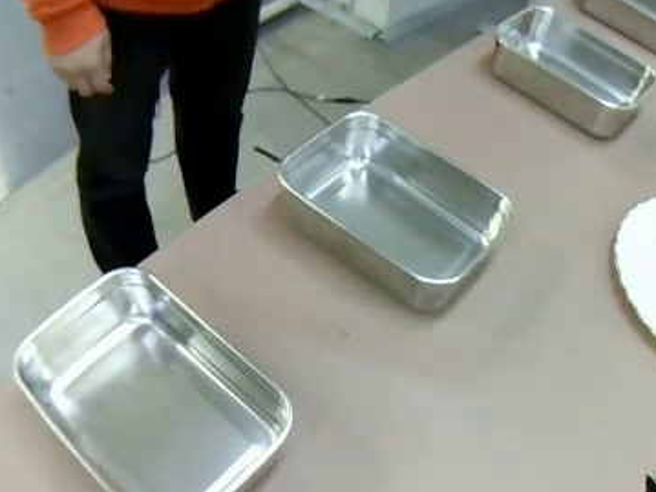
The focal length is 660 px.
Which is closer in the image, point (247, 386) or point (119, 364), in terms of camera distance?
point (247, 386)

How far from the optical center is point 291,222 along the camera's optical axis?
592 mm

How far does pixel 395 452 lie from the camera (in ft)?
1.520

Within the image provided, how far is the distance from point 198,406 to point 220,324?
0.073 m

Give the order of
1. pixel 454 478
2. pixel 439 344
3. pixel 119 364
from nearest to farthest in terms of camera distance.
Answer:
pixel 454 478 < pixel 119 364 < pixel 439 344

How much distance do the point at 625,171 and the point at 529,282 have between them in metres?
0.216

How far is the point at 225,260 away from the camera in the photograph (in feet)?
1.844

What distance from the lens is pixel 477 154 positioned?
2.193 feet

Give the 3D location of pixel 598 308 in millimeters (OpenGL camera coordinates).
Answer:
(241, -52, -557)

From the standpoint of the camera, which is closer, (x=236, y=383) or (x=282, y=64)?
(x=236, y=383)

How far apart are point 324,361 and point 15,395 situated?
245mm

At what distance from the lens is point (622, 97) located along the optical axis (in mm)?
756

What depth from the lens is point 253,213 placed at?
0.595 m

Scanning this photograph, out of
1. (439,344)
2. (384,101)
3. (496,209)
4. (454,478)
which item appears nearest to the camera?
(454,478)

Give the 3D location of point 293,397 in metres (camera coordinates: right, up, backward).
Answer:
(-0.027, -0.113, -0.487)

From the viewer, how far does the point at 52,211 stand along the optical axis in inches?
70.32

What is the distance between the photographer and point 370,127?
1.985 ft

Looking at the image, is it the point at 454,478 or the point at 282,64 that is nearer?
the point at 454,478

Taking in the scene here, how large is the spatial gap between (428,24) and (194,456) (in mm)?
2290

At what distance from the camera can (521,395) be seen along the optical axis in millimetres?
497

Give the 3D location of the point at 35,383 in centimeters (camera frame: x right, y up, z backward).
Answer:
(-21.5, -9.3, -44.5)

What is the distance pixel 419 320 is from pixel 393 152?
16.5 centimetres

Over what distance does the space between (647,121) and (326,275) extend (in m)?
0.467
